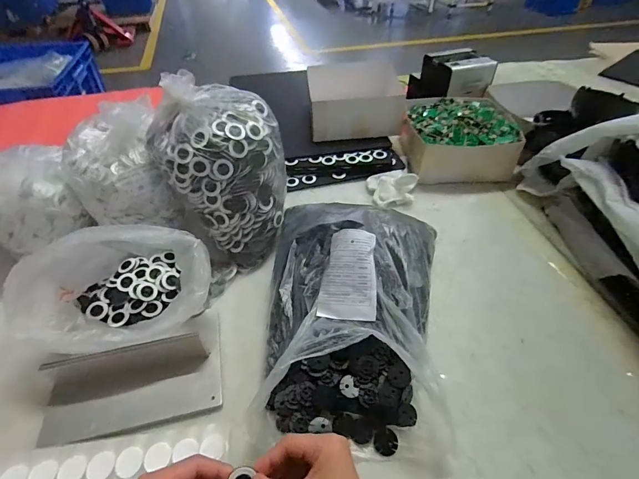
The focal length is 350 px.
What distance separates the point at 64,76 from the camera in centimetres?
106.2

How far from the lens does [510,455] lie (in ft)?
1.272

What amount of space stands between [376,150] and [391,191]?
12.4 cm

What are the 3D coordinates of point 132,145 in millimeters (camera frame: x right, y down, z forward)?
(-279, -140, 518)

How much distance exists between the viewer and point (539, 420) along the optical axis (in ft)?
1.393

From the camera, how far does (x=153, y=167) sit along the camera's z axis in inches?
20.47

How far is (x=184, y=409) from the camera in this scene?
0.408 metres

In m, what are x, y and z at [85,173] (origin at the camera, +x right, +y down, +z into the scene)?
(-0.335, -0.094, 0.497)

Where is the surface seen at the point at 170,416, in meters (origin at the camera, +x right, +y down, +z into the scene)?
(-0.173, 0.205, 0.404)

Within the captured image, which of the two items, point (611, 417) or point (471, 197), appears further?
point (471, 197)

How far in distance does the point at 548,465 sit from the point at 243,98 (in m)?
0.594

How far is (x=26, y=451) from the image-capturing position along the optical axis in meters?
0.376

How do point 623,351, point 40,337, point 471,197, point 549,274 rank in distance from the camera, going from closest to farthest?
point 40,337
point 623,351
point 549,274
point 471,197

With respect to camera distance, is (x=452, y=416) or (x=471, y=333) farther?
(x=471, y=333)

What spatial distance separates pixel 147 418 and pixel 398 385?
0.293 meters

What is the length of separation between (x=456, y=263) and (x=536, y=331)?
152mm

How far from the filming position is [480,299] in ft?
1.787

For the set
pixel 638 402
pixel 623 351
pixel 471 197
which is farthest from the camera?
pixel 471 197

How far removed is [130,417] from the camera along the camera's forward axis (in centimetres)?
40.0

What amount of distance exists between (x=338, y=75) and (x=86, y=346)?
0.765 meters

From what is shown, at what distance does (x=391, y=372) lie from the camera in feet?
1.377

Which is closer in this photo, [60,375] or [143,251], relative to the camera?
[60,375]

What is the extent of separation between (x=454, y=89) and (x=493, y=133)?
199 mm
